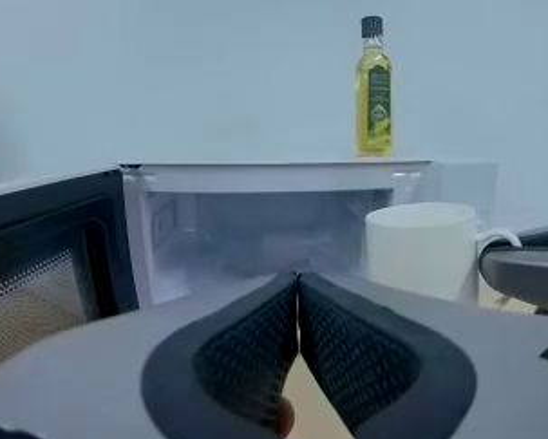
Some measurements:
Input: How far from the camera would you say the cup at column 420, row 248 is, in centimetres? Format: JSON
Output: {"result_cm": 16.3}
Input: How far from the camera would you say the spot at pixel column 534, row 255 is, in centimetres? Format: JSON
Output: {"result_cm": 12.2}
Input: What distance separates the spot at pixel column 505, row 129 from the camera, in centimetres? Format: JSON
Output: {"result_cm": 89.0}
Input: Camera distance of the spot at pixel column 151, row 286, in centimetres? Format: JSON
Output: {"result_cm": 31.2}
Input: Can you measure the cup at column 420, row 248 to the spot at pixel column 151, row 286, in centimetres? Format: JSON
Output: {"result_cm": 28.1}
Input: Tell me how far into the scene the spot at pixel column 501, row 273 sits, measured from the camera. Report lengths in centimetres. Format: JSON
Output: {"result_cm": 14.1}
